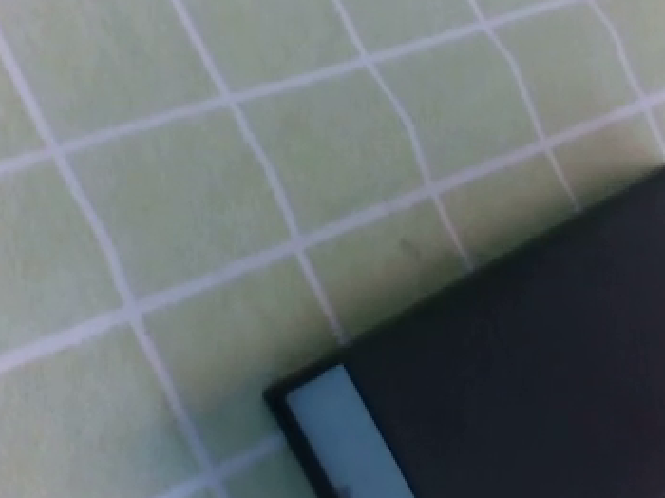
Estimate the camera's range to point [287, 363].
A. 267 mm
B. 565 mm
A
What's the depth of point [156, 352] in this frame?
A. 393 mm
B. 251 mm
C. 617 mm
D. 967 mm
B
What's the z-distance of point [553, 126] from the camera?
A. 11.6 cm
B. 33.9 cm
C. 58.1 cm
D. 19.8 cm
B
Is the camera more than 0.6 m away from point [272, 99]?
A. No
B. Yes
A
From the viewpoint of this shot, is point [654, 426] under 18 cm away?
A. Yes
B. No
B
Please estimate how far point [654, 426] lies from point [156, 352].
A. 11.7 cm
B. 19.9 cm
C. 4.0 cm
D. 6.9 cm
A
